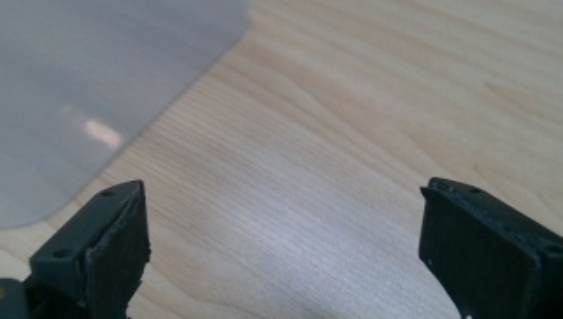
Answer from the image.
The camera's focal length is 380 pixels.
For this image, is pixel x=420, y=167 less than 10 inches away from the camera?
yes
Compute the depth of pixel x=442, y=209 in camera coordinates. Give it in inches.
Approximately 3.6 inches.
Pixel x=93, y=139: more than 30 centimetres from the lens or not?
no
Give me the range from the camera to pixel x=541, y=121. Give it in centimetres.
Its depth is about 19.5 centimetres.
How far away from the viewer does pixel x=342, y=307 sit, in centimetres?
The camera is 13.5 centimetres from pixel x=342, y=307.
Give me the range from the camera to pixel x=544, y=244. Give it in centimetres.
It's 6.8 centimetres away.
